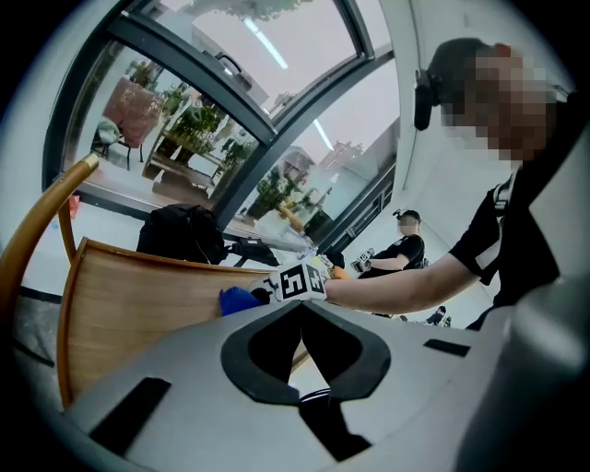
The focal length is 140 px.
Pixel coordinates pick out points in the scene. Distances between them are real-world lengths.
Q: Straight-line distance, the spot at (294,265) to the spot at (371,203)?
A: 208 centimeters
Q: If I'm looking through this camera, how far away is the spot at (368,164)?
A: 146 centimeters
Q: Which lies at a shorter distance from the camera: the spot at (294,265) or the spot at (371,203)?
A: the spot at (294,265)
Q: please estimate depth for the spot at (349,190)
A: 167 centimeters
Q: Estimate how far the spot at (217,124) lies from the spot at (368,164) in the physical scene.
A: 159 centimeters
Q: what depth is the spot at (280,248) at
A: 135 centimeters
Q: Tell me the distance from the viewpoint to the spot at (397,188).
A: 218 centimeters
